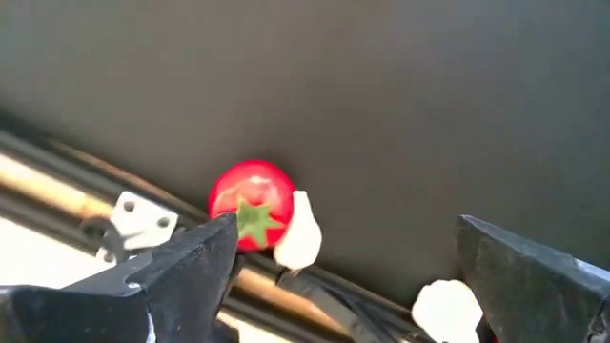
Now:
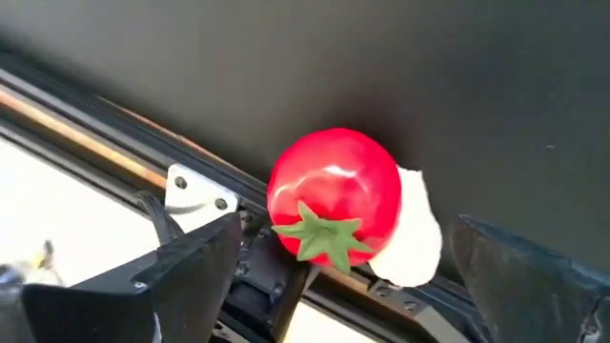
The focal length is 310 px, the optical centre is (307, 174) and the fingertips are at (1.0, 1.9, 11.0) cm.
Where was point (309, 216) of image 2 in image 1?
[243, 204]
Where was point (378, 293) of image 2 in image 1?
[283, 284]
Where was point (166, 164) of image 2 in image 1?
[116, 192]
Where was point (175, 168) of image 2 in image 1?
[126, 194]
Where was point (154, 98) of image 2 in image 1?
[110, 143]
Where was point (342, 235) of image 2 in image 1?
[262, 218]
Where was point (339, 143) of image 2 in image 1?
[258, 166]
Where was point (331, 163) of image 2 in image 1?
[254, 175]
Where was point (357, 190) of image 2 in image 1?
[270, 190]
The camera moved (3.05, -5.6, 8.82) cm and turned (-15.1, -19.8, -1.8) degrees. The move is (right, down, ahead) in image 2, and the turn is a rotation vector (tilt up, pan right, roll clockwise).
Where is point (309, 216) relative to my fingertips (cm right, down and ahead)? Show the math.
In image 1: (243, 204)
Lens distortion: small
With the camera's turn undone = (243, 204) rotated by (15.1, 19.8, 1.8) degrees = (352, 121)
Disparity in y = 121 - 216 = -95 px
Pixels from centre = 121 - 174 = -53 px
Depth = (focal length * move down - pixels from centre * move ahead) / disparity = (310 * (-5.6) - (-53) * 8.82) / (-95) = (-1736 - (-467.46)) / (-95) = -1268.54 / (-95) = 13.4 cm
Right of the camera = (x - centre x) * depth / focal length = (309 - 307) * 13.4 / 310 = 0.1 cm
Down from the camera = (y - centre y) * depth / focal length = (216 - 174) * 13.4 / 310 = 1.8 cm
Offset = (right, down, depth) - fingertips = (0.1, 1.8, 13.4) - (1.0, 1.9, 11.0) = (-0.9, -0.1, 2.4) cm
Would the fingertips close on that exact spot? no
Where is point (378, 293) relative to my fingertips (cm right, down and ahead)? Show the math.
In image 1: (283, 284)
Lens distortion: small
With the camera's turn undone = (283, 284) rotated by (15.1, 19.8, 1.8) degrees = (389, 200)
Disparity in y = 200 - 293 = -93 px
Pixels from centre = 200 - 174 = 26 px
Depth = (focal length * move down - pixels from centre * move ahead) / disparity = (310 * (-5.6) - 26 * 8.82) / (-93) = (-1736 - 229.32) / (-93) = -1965.32 / (-93) = 21.1 cm
Right of the camera = (x - centre x) * depth / focal length = (378 - 307) * 21.1 / 310 = 4.8 cm
Down from the camera = (y - centre y) * depth / focal length = (293 - 174) * 21.1 / 310 = 8.1 cm
Offset = (right, down, depth) - fingertips = (4.8, 8.1, 21.1) - (1.0, 1.9, 11.0) = (3.8, 6.2, 10.1) cm
Would the fingertips close on that exact spot? no
